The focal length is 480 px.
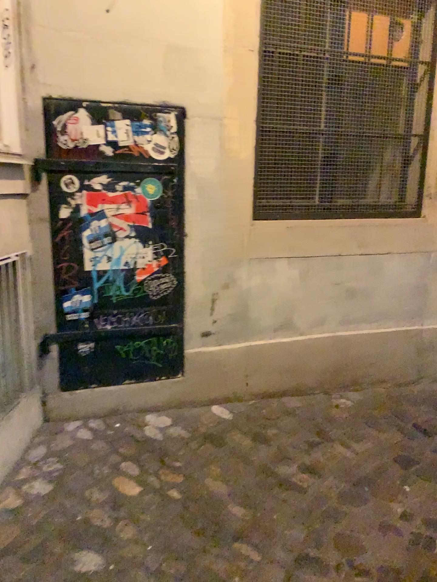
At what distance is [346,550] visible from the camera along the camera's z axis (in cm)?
156

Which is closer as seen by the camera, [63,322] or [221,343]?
[63,322]

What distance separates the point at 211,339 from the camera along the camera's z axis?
2393 mm

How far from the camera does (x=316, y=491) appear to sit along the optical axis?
1.85 m

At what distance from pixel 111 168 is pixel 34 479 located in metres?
1.28

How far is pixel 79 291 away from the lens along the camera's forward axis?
6.98 ft

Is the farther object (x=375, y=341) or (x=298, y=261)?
(x=375, y=341)

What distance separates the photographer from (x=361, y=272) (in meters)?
2.62

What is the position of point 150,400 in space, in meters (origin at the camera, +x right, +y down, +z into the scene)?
(-0.33, 0.56, 2.34)

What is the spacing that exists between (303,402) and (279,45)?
5.78ft

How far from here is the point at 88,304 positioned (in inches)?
84.7

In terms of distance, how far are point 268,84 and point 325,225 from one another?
74cm

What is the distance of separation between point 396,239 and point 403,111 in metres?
0.73

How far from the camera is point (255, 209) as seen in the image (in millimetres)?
2416

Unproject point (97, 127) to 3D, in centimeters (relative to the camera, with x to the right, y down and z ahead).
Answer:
(-50, -66, 201)

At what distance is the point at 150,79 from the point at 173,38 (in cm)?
20

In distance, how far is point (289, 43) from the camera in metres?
2.31

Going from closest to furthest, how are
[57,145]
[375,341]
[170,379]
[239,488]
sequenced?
1. [239,488]
2. [57,145]
3. [170,379]
4. [375,341]

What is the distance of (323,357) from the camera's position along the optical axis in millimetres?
2619

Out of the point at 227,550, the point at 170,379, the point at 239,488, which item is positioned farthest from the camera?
the point at 170,379

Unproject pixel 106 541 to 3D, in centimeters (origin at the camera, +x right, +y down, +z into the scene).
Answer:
(-36, 83, 156)

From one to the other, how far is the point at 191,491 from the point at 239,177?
1.37 m

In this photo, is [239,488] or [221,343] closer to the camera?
[239,488]
